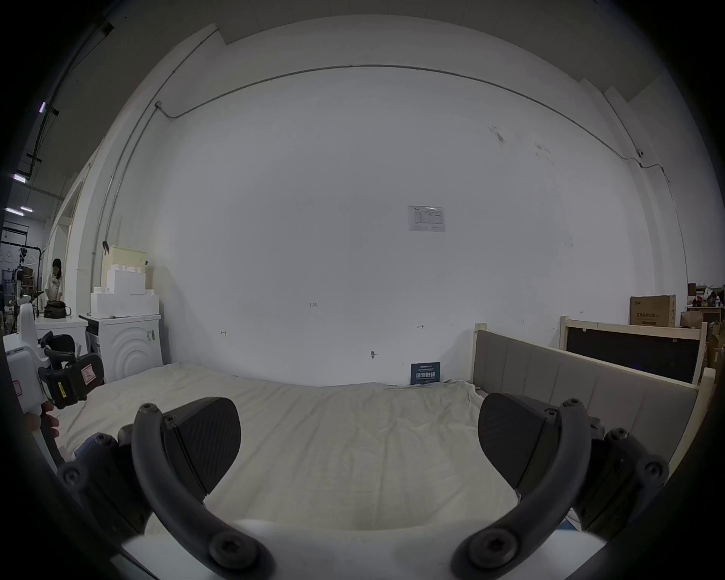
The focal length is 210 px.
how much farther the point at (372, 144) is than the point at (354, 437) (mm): 593
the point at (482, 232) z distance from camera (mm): 1184
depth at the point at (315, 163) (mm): 1223
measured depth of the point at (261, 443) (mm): 536
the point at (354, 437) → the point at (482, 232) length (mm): 1299
